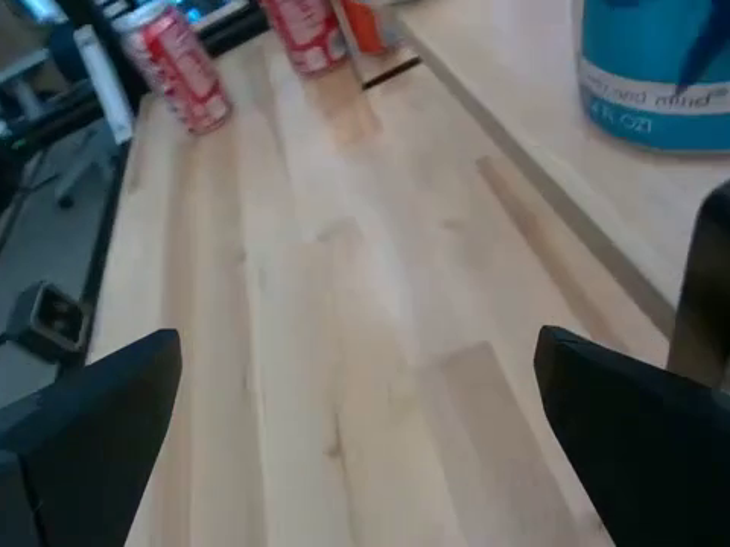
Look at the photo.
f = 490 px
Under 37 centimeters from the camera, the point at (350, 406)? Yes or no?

yes

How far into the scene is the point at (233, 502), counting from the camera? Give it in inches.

Roughly 10.1 inches from the viewpoint.

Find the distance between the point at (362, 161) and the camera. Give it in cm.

The point at (362, 161) sits about 39.3 centimeters away.

